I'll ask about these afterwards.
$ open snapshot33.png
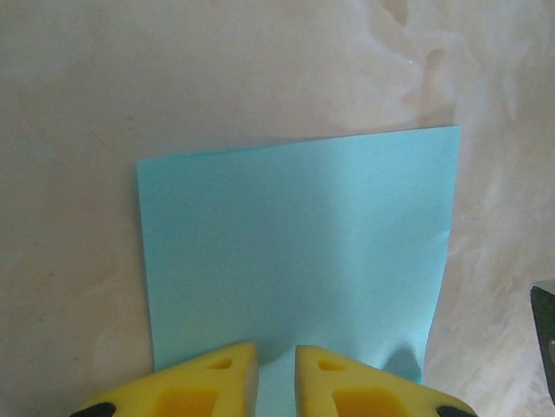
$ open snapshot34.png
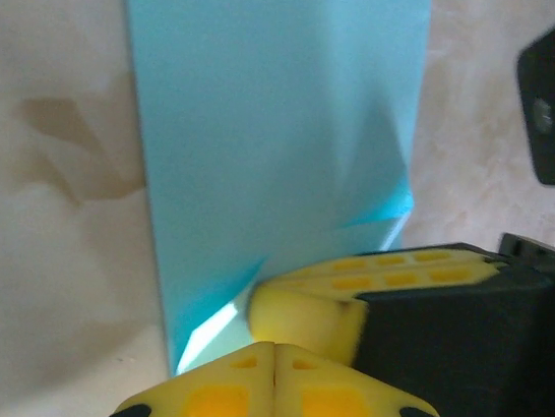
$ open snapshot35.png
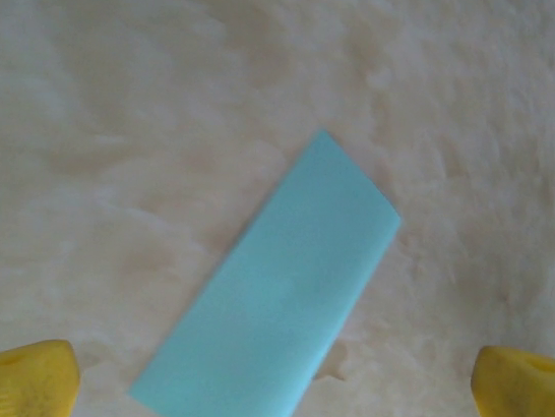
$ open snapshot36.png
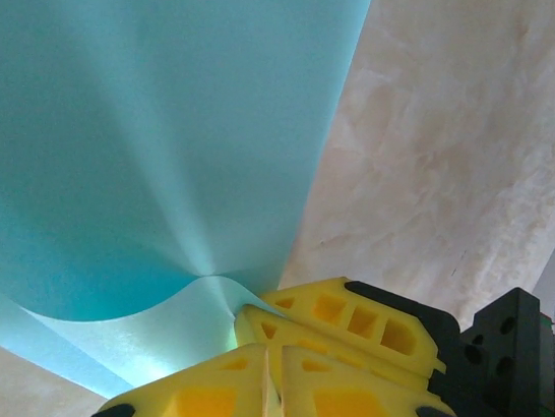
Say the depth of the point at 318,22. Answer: approximately 0.117 metres
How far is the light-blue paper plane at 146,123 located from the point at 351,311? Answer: approximately 0.085 metres
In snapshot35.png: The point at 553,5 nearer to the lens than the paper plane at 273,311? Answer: nope
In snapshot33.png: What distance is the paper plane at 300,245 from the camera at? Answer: approximately 0.093 metres
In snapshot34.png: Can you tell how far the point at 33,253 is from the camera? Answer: approximately 0.076 metres
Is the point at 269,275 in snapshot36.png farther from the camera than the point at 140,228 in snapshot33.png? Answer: yep
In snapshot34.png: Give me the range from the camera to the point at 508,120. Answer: approximately 0.188 metres
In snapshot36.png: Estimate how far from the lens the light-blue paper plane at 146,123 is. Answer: approximately 0.094 metres
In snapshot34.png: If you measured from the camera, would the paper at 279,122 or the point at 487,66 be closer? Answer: the paper at 279,122
